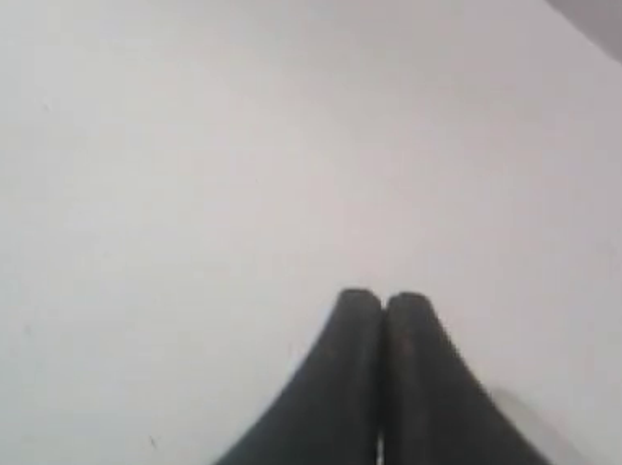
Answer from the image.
Query: Report the depth value at the surface at <367, 51>.
a: 50.0 cm b: 13.0 cm c: 98.0 cm d: 25.5 cm
Result: a
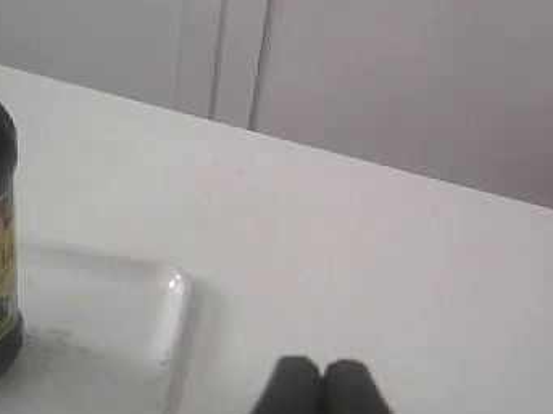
Query: Report the depth value at the surface at <376, 256>.
a: 61.6 cm b: 33.3 cm
Result: a
